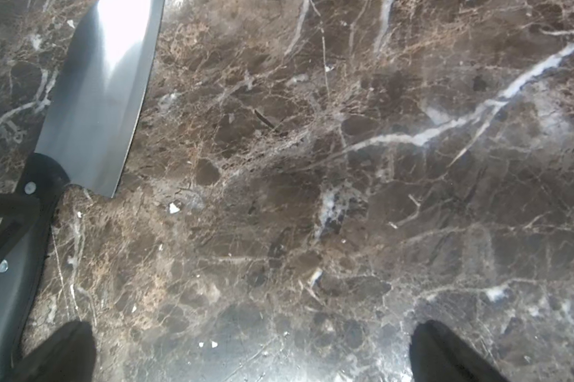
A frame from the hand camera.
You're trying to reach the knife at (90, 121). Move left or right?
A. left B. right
A. left
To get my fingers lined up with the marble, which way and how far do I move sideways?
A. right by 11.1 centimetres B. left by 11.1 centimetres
A. right by 11.1 centimetres
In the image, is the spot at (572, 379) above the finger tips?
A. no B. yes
A. no
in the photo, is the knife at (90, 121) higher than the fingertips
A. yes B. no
A. yes
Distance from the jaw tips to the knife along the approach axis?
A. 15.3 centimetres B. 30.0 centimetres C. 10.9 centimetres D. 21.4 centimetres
A. 15.3 centimetres
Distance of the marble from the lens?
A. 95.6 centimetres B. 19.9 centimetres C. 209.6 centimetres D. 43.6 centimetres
B. 19.9 centimetres
